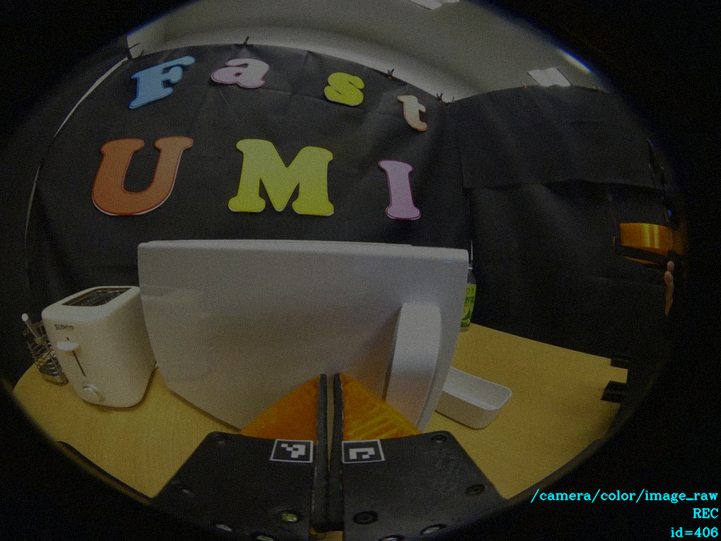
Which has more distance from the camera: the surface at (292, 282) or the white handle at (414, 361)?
the surface at (292, 282)
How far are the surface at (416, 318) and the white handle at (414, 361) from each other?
around 2.6 centimetres
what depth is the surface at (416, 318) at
around 12.6 centimetres
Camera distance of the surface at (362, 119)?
around 78.6 centimetres
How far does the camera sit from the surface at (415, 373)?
around 11.1 centimetres
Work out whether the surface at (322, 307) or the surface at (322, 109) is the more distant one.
the surface at (322, 109)
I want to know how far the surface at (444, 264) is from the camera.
around 13.3 centimetres
